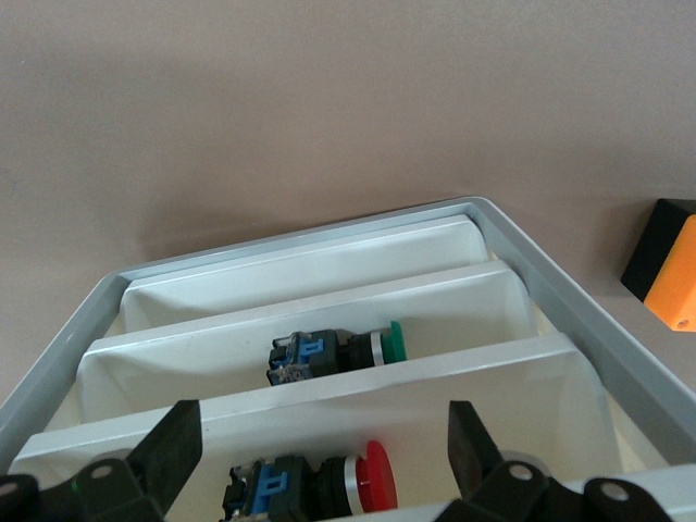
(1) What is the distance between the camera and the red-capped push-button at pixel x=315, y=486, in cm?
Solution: The camera is 19.2 centimeters from the red-capped push-button at pixel x=315, y=486.
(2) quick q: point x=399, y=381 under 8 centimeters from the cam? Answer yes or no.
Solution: no
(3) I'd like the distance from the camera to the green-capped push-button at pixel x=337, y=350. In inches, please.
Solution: Estimated at 9.5 inches.
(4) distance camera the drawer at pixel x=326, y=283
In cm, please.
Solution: I'd say 31.2 centimeters.
